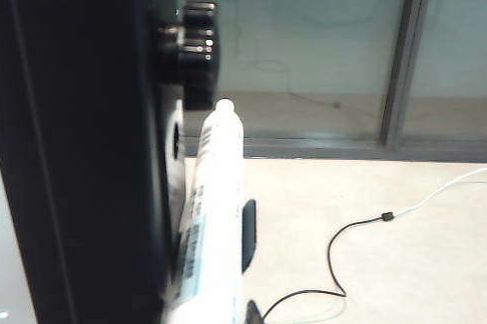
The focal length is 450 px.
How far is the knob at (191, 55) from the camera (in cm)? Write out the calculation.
True size ≈ 1.2 cm
Edges: (157, 55), (218, 55)
Apparent size = 218 - 157 = 61 px
Depth = focal length · true size / apparent size = 450 · 1.2 / 61 = 8.9 cm
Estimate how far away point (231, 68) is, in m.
1.612
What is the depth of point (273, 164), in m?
1.733
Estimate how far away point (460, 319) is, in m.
1.167
